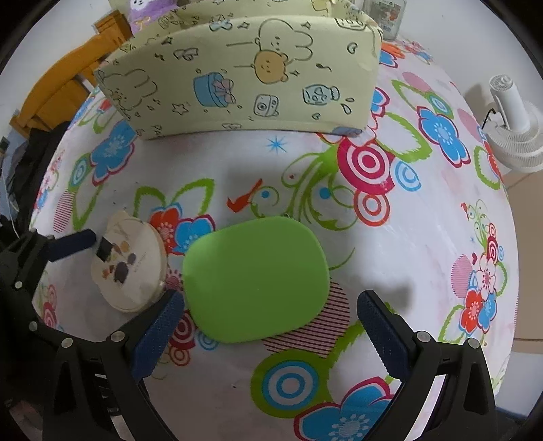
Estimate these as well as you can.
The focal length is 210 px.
Depth difference? the point at (302, 196) vs. the point at (373, 69).
about 61 millimeters

Report the point-to-point distance between the green oval case at (256, 277) and the point at (373, 69).
about 144 millimeters

Please report the distance between the lens and the point at (381, 229).
about 132 millimeters

